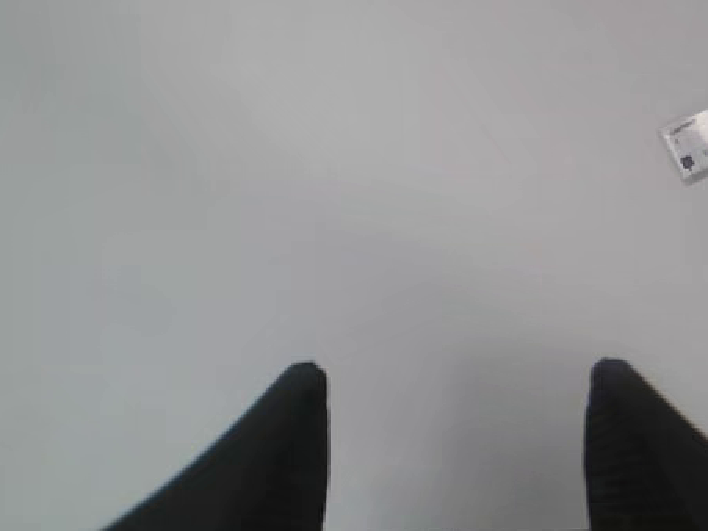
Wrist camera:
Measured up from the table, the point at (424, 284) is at 0mm.
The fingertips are 234mm off the table.
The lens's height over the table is 353mm.
